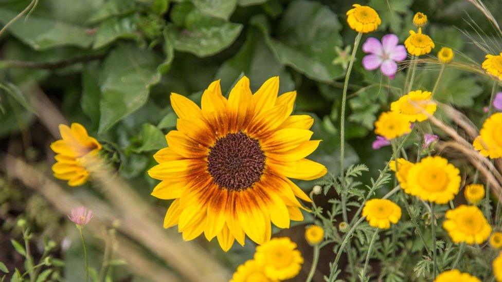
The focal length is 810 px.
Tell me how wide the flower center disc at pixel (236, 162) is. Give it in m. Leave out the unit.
0.038
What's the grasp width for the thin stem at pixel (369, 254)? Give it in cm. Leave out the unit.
0.2
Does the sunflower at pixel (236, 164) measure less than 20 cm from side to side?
Yes
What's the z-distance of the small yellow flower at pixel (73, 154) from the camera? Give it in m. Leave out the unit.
0.586
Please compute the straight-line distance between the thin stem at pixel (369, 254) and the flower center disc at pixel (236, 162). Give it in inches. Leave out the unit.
5.0
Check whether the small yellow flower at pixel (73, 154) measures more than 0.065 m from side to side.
No
